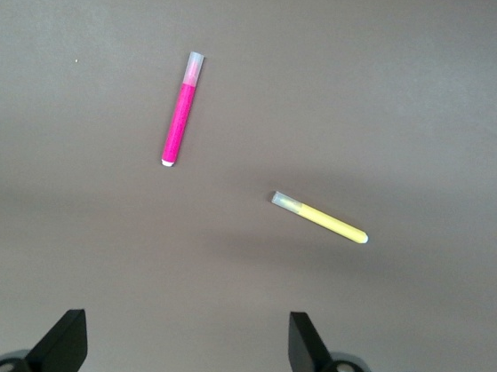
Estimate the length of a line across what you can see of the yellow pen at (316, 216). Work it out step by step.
Real span: about 13.6 cm
Edge pixels: (273, 196), (368, 240)
Span in the image = sqrt((368 - 273)^2 + (240 - 196)^2) = 105 px
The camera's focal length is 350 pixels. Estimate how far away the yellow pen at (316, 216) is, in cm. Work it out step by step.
Depth = focal length * real span / span in the image = 350 * 13.6 / 105 = 45.3 cm
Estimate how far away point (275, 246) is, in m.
0.450
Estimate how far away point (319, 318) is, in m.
0.476
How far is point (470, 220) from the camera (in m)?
0.437
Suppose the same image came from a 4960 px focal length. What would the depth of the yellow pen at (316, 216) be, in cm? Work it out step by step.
Depth = focal length * real span / span in the image = 4960 * 13.6 / 105 = 642.4 cm
